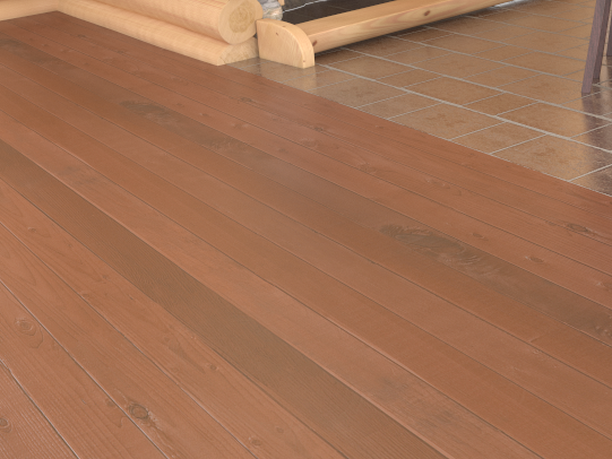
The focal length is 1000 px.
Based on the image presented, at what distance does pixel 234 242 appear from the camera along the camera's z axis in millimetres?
4180

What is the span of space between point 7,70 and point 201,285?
407cm

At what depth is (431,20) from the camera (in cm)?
749

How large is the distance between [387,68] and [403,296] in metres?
3.18

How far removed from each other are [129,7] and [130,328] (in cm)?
504

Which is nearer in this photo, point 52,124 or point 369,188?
point 369,188

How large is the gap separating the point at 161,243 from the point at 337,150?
125 centimetres

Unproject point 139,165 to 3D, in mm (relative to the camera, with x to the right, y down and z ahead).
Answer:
(-847, -328, 5151)

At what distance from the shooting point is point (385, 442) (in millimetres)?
2852

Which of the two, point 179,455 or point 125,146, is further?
point 125,146

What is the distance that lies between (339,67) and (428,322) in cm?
350

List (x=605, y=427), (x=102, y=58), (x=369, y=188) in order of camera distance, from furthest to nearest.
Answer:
1. (x=102, y=58)
2. (x=369, y=188)
3. (x=605, y=427)

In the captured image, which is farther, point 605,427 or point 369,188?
point 369,188

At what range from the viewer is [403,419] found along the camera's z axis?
2942 millimetres

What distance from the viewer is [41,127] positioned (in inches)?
232

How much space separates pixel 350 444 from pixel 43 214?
2.32 metres

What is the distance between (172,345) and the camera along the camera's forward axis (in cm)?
345

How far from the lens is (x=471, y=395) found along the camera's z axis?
119 inches

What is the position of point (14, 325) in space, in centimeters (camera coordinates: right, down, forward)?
(-104, 34, 368)

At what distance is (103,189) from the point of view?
4.88m

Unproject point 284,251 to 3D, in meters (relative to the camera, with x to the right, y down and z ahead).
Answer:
(-0.09, 0.09, 4.06)

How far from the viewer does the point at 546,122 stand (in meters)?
5.26

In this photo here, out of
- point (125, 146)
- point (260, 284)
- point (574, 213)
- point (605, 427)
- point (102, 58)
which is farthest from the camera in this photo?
point (102, 58)
